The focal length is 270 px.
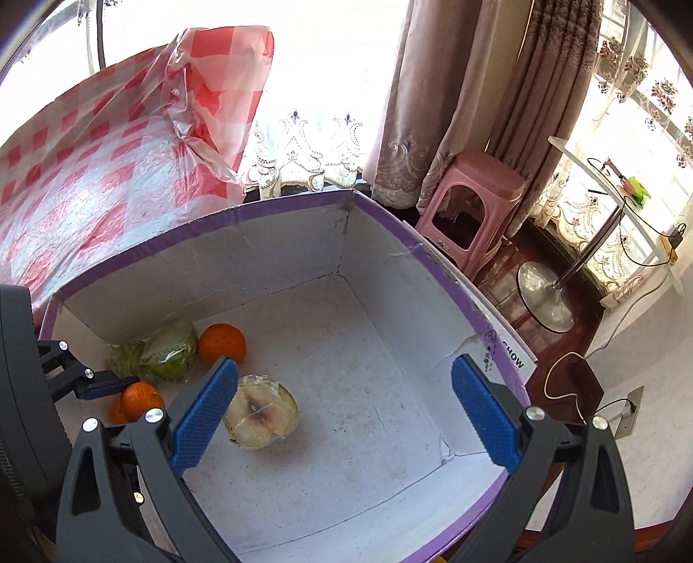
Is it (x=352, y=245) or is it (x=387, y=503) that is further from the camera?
(x=352, y=245)

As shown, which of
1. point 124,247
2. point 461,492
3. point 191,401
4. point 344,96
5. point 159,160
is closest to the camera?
point 191,401

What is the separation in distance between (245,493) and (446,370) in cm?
20.3

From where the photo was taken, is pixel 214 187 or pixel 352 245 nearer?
pixel 214 187

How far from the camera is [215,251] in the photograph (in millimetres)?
210

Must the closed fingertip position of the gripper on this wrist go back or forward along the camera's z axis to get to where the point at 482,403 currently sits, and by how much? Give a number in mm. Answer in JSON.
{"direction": "back", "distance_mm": 51}

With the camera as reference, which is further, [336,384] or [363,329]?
[363,329]

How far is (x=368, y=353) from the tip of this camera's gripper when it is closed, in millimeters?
134

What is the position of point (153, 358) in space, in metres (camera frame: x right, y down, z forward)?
(-0.167, 0.064, 0.182)

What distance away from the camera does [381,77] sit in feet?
2.469

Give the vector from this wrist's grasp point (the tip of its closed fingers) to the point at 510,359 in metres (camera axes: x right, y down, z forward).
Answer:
(0.105, 0.011, 0.013)

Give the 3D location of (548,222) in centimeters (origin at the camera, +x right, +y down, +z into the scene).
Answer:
(122.2, -37.3, 122.8)

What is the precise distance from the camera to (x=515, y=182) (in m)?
0.803

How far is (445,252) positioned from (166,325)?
1.028 metres

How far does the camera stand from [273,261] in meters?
0.254

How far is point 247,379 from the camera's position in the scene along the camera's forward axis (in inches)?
7.95

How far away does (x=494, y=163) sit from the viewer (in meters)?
0.864

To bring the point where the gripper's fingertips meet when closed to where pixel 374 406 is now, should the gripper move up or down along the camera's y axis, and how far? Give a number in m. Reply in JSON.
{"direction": "down", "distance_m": 0.075}

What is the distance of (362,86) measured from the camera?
779 mm

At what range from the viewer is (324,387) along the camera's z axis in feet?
0.766

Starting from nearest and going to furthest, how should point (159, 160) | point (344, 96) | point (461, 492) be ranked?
point (461, 492)
point (159, 160)
point (344, 96)

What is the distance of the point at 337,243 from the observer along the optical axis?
10.62 inches

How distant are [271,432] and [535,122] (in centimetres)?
138.7

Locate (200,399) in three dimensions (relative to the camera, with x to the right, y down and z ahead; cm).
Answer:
(-4.9, 3.9, 7.5)

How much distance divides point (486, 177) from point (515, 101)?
0.562 meters

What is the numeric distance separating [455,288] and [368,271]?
10.1 centimetres

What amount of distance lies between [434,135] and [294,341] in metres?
0.894
